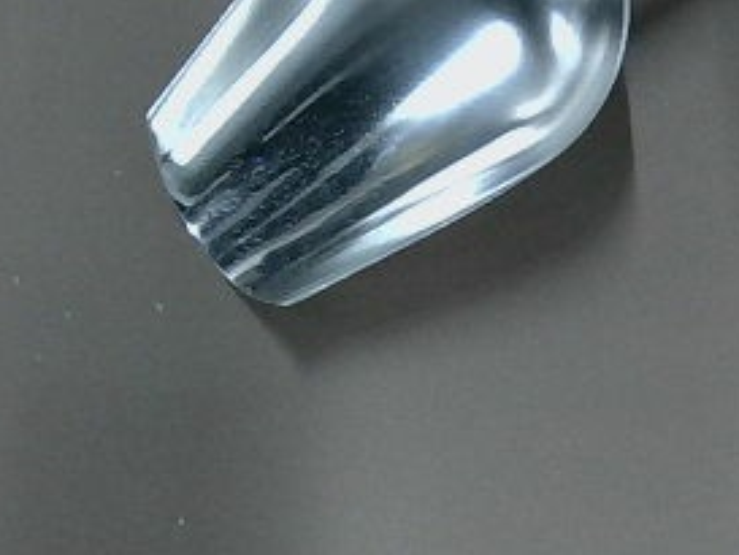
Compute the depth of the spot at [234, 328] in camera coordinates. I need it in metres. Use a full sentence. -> Along the camera's viewing axis, the spot at [234, 328] is 0.372 metres out.
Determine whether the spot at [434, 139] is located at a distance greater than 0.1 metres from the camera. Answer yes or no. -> yes
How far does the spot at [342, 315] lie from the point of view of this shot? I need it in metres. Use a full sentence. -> Looking through the camera, the spot at [342, 315] is about 0.369 metres away.
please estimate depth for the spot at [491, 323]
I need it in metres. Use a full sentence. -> The depth of the spot at [491, 323] is 0.363 metres.
